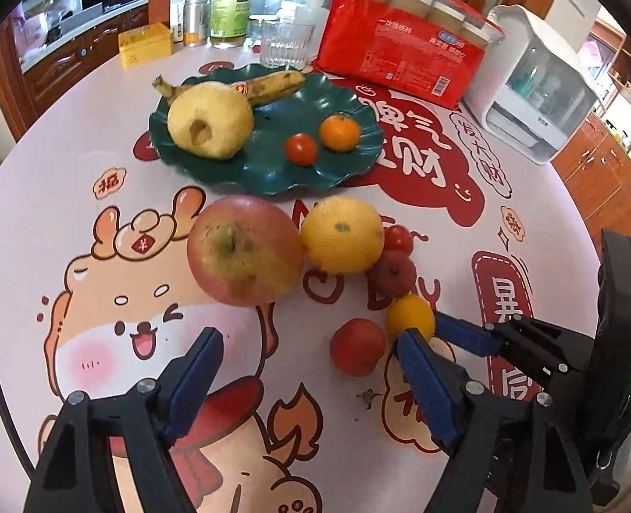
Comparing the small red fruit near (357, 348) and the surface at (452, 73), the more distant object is the surface at (452, 73).
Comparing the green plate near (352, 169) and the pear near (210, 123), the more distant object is the green plate.
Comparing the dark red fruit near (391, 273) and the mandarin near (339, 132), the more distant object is the mandarin.
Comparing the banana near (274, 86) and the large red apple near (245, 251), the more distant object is the banana.
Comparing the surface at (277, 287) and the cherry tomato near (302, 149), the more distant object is the cherry tomato near (302, 149).
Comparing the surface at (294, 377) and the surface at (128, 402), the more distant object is the surface at (294, 377).
